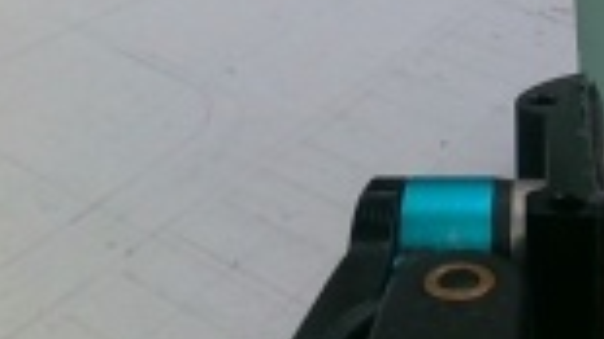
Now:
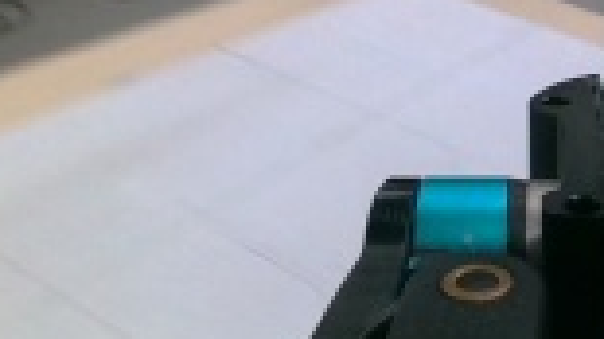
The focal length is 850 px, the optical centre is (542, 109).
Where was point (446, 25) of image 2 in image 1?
out of view
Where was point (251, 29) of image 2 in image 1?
out of view
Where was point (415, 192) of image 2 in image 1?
on the gripper
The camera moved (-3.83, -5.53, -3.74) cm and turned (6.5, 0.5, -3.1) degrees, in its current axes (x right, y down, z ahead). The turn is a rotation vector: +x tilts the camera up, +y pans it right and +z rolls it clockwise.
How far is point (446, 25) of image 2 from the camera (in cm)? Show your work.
Match in image 1: out of view, so can't triangulate
Depth ~ 63.5 cm
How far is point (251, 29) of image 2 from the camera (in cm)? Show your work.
Match in image 1: out of view, so can't triangulate
Depth ~ 58.0 cm
